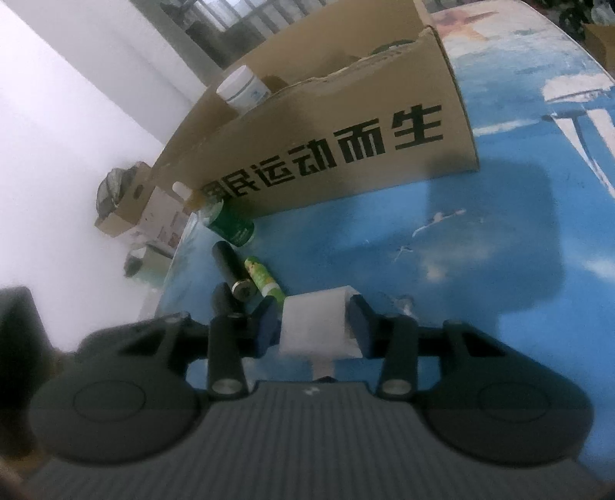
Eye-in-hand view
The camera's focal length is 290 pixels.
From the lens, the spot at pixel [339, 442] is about 4.2cm away.
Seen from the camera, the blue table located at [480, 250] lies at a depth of 17.0cm.
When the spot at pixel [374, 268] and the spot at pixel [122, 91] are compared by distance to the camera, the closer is the spot at pixel [374, 268].
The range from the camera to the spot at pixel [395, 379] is 6.1cm.
